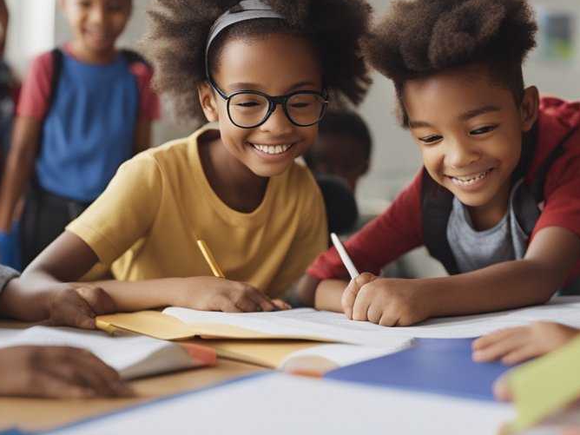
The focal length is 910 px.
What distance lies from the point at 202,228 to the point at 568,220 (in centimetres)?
58

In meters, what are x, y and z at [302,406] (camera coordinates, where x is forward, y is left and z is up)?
(0.63, -0.01, -0.13)

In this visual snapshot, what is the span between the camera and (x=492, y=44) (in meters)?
1.32

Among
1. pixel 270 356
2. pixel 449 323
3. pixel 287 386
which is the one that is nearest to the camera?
pixel 287 386

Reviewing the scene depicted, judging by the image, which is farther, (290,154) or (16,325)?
(290,154)

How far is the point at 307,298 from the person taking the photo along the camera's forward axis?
135 centimetres

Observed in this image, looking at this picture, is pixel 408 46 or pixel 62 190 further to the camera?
pixel 62 190

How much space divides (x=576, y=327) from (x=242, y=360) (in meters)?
0.32

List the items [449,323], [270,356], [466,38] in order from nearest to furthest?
[270,356]
[449,323]
[466,38]

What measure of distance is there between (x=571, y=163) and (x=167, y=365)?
840 millimetres

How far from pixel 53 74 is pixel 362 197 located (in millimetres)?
1599

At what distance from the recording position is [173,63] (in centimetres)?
152

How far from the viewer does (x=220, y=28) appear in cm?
143

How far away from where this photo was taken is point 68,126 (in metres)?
2.58

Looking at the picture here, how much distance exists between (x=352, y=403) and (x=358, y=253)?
2.74 feet

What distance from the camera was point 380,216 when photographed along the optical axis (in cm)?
150

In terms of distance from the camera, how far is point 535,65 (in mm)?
4601

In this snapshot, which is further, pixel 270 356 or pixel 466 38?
pixel 466 38

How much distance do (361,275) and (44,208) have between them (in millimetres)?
1694

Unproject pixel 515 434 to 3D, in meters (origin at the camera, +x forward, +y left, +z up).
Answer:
(0.55, -0.14, -0.13)

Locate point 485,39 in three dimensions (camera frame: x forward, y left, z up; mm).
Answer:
(1280, -279, 254)

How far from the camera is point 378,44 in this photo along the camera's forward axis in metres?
1.34

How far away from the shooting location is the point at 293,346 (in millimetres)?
865
